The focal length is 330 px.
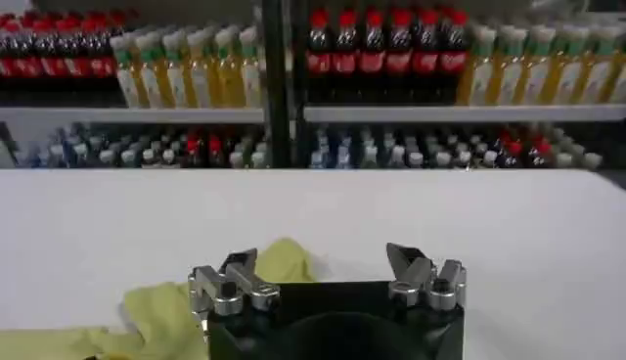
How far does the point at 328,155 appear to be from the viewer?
1039 mm

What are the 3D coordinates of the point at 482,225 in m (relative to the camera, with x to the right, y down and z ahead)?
(0.178, 0.042, 0.346)

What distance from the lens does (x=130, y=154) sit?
41.29 inches

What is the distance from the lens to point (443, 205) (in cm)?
37.7

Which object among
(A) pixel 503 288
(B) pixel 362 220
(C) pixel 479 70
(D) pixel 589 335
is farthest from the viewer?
(C) pixel 479 70

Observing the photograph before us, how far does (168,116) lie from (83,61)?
278 millimetres

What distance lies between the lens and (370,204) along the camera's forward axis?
38.0 cm

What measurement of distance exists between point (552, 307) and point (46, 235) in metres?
0.484

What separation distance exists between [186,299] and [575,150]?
1.174 m

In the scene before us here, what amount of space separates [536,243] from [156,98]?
3.228ft

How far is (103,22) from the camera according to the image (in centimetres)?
92.4

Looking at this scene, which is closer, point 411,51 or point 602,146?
point 411,51

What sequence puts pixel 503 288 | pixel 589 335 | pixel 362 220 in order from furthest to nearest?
1. pixel 362 220
2. pixel 503 288
3. pixel 589 335

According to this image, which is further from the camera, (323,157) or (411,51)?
(323,157)

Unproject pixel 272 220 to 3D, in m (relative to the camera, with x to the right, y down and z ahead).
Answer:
(-0.049, 0.038, 0.359)

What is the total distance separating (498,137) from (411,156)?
310 mm

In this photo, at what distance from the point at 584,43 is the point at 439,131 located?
436 millimetres

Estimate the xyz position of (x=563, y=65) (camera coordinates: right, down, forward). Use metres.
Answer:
(0.642, -0.315, 0.832)

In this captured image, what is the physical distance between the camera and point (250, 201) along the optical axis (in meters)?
0.393

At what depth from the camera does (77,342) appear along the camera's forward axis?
0.773 feet

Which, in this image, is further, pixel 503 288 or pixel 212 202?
pixel 212 202

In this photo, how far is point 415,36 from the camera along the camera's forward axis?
84.5cm

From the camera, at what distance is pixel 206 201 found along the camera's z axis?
39.4 centimetres
